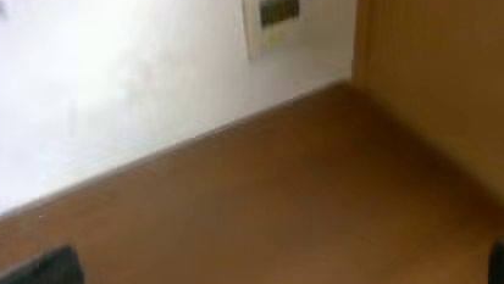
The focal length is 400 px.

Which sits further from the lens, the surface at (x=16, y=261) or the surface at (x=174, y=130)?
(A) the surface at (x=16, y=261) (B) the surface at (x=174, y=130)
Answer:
B
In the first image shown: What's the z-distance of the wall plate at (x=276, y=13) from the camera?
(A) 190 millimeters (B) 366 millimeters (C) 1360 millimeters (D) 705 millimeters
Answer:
D
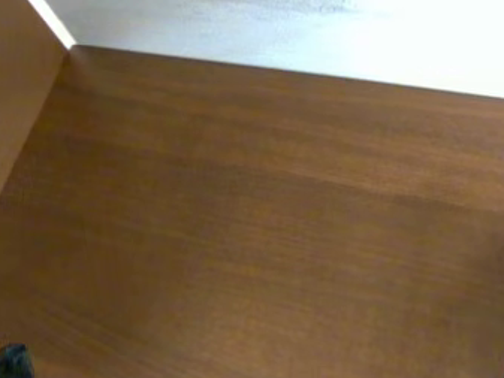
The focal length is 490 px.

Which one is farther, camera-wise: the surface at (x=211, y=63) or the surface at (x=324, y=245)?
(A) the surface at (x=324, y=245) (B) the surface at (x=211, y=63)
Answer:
B
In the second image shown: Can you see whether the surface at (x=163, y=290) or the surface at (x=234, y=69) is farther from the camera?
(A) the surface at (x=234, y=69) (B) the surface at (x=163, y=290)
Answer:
A
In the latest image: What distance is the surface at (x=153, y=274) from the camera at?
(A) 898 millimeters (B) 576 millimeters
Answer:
B
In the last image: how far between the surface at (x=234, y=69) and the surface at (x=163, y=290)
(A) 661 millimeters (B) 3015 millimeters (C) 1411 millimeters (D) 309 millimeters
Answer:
D
